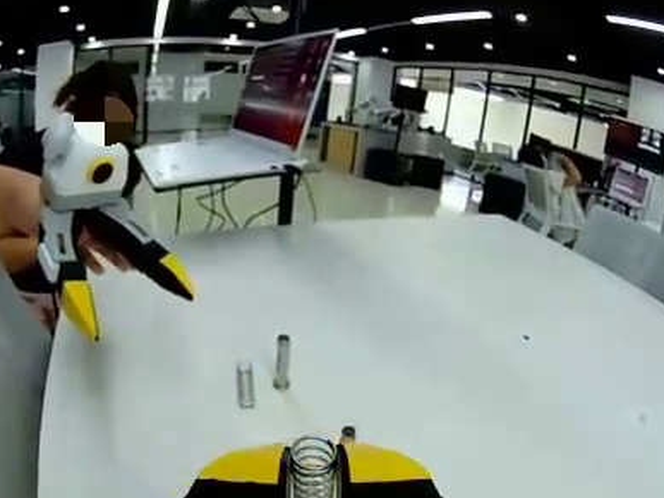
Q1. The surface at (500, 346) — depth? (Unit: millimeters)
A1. 434

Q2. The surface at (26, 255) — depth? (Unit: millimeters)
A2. 634

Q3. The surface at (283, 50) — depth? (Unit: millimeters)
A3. 672

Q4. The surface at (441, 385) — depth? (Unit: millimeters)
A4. 354

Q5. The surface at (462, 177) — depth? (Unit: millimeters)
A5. 5787

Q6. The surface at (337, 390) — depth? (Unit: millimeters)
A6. 333

